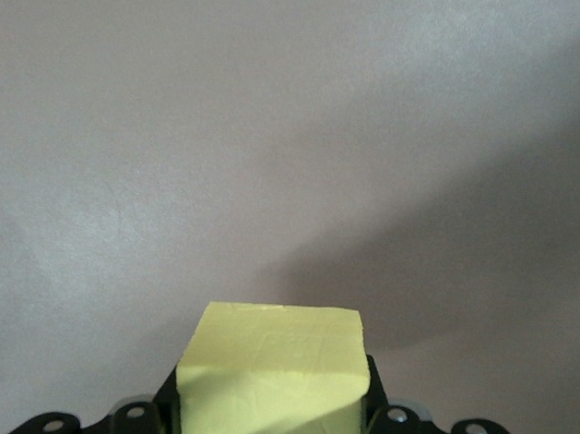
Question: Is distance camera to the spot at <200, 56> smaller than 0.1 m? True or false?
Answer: False.

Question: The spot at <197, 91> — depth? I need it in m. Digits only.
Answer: 0.233

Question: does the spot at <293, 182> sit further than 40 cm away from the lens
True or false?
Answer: False.

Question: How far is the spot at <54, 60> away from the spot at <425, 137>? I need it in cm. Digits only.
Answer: 20.6

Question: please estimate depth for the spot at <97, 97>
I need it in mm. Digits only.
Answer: 233

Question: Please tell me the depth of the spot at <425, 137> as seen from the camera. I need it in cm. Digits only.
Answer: 23.7

